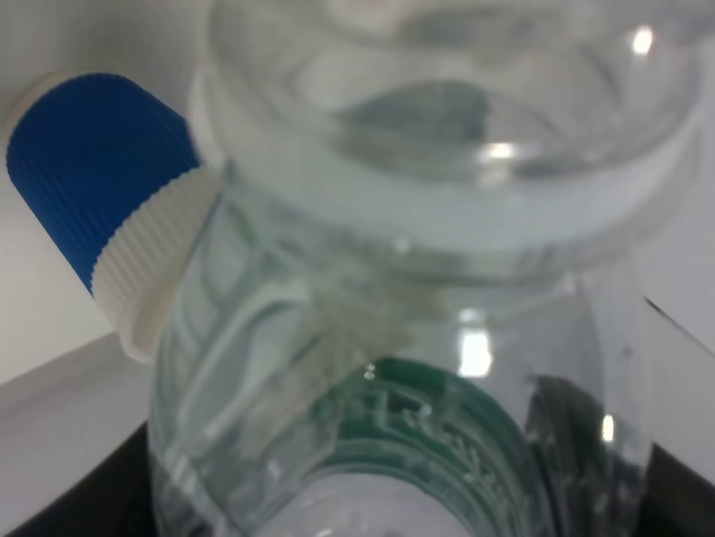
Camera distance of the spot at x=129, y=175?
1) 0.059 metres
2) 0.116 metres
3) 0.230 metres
3
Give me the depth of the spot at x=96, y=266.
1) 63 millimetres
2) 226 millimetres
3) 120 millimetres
2
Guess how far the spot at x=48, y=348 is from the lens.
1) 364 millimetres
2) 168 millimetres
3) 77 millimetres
1
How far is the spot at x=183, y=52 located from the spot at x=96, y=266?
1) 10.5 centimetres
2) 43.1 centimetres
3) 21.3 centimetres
1
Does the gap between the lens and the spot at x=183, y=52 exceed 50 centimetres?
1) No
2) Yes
1
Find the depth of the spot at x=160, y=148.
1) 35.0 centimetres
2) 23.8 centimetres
2
